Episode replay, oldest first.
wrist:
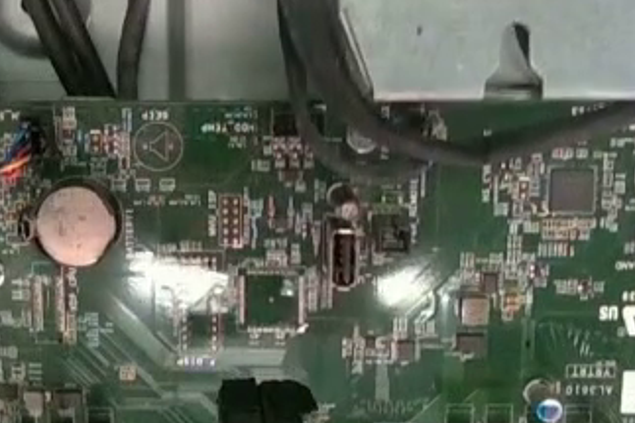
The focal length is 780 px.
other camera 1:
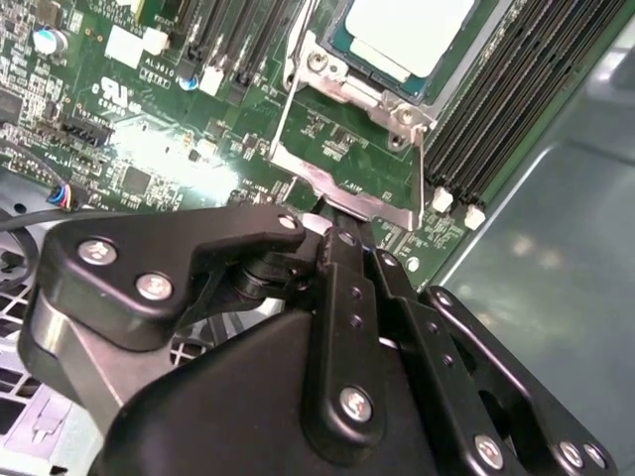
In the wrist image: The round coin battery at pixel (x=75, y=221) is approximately 0.8 in in width.
